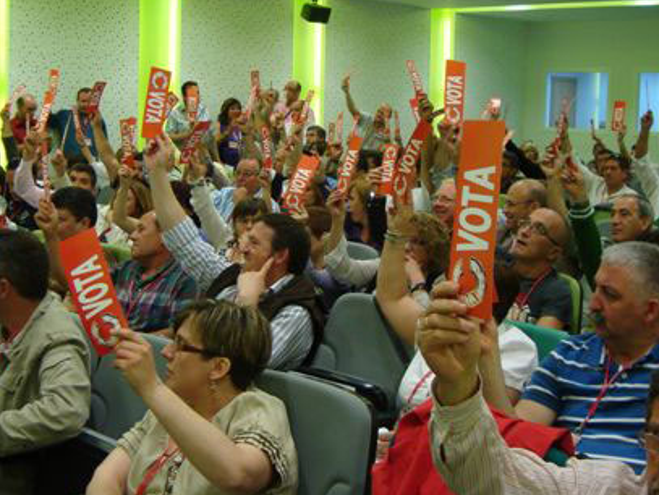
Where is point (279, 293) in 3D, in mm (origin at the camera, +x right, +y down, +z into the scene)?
(-168, 154, 3448)

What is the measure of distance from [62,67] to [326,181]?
6526 mm

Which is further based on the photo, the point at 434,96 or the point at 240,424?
the point at 434,96

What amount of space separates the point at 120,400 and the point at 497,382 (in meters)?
1.26

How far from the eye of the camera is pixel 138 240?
4105mm

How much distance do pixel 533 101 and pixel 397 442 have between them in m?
18.0

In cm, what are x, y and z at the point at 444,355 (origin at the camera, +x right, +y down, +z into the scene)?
(17, 16, 157)

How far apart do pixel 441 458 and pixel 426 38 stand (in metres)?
16.2

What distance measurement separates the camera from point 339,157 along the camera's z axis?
934 cm

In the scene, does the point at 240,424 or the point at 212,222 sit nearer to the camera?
the point at 240,424

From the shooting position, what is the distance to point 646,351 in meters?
2.49

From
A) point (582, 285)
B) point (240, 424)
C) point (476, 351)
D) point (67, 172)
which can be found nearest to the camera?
point (476, 351)

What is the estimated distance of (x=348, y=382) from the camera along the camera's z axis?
3.28 metres

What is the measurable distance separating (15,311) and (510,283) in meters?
1.45

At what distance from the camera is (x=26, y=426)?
262cm

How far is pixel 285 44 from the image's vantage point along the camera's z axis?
14995mm

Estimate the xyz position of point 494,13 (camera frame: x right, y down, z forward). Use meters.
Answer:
(2.87, -4.07, 17.95)

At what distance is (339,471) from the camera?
229cm

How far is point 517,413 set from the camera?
255 cm

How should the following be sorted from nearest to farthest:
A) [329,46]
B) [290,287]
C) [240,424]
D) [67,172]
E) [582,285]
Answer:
1. [240,424]
2. [290,287]
3. [582,285]
4. [67,172]
5. [329,46]

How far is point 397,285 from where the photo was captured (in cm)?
328

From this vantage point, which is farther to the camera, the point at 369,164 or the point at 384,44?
the point at 384,44

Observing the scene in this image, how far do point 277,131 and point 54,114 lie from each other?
11.0ft
